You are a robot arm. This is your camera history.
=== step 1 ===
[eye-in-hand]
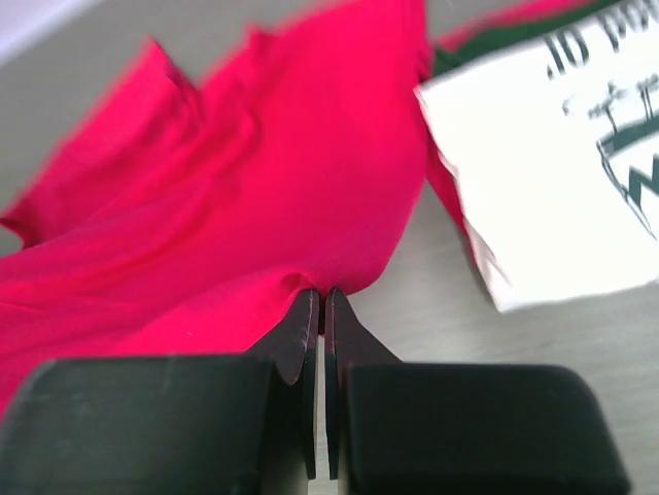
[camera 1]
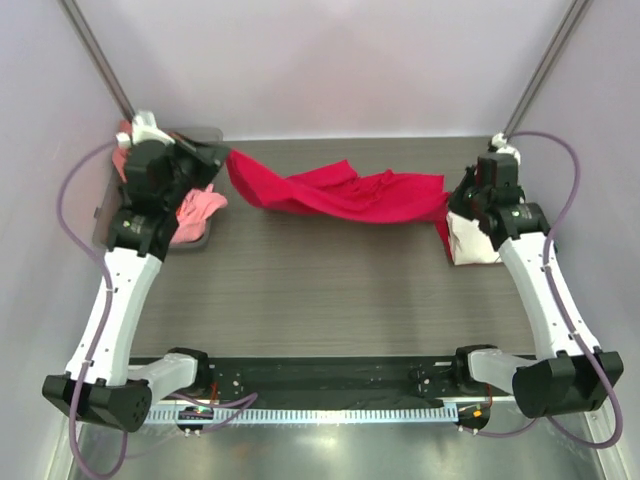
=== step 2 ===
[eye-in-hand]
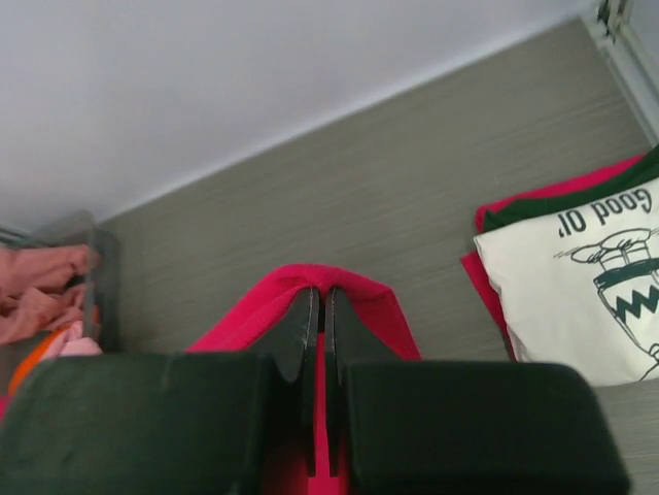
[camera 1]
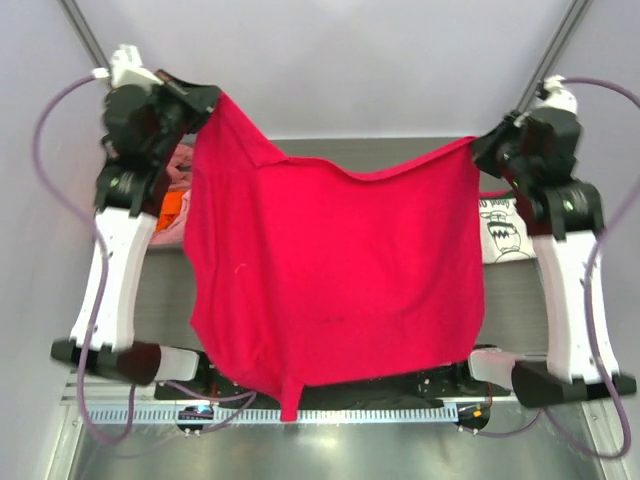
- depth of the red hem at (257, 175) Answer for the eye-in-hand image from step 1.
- 15.5 inches.
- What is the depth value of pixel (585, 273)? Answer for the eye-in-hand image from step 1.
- 10.9 inches.
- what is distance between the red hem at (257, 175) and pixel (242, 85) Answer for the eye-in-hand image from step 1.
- 3.5 inches.
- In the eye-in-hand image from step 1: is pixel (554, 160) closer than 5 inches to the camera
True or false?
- False.
